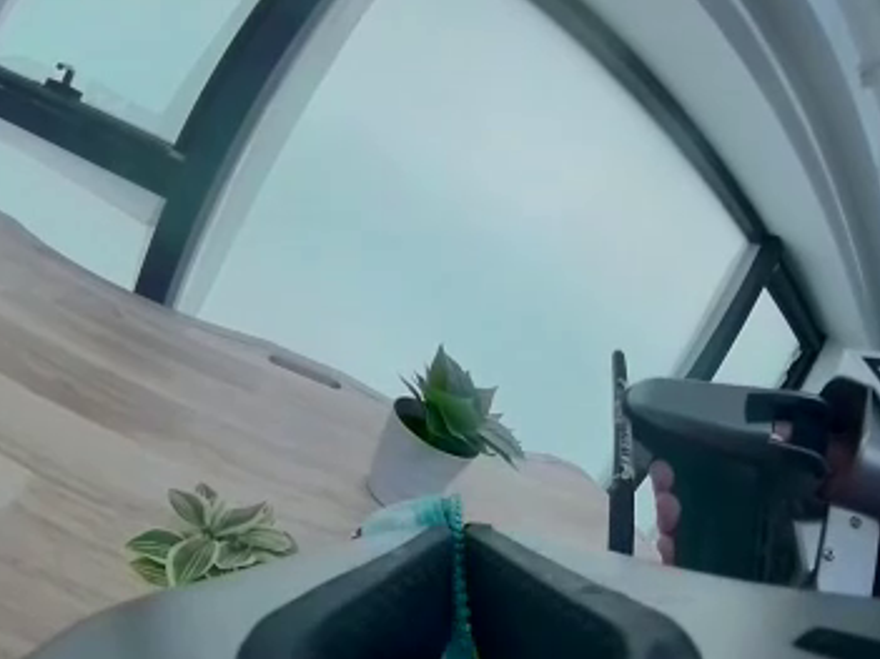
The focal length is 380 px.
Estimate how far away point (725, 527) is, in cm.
15.0
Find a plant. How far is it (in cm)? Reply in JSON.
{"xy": [450, 414], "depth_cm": 38.1}
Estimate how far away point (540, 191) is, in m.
0.96
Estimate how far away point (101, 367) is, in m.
0.31
